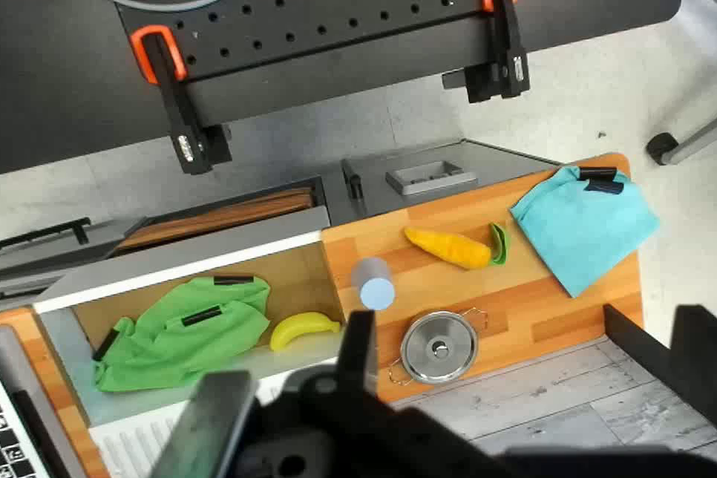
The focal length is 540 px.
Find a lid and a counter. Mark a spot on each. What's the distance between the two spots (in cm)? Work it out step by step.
Lid: pixel (449, 358), depth ≈ 71.0 cm
Counter: pixel (514, 303), depth ≈ 71.3 cm
Difference in the image plane ≈ 11.1 cm
Depth difference = 71.3 − 71.0 = 0.3 cm
Total distance = √(difference in the image plane² + depth difference²) = √(11.1² + 0.3²) = 11.1 cm
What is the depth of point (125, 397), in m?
0.700
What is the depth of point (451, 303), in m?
0.695
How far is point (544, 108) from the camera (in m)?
1.216
